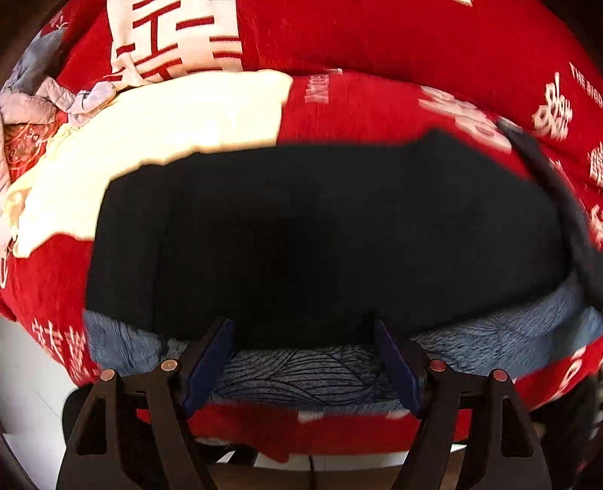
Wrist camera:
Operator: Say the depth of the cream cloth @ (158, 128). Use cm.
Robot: That's 23.1 cm.
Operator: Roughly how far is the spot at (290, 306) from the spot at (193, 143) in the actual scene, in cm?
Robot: About 21.1 cm, straight-line.
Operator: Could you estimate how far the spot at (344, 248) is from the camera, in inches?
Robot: 5.3 in, roughly.
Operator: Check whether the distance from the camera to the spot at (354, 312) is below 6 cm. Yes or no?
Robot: no
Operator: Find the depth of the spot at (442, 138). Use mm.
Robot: It's roughly 159 mm from the lens.
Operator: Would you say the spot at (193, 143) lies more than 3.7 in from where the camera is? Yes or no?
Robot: yes
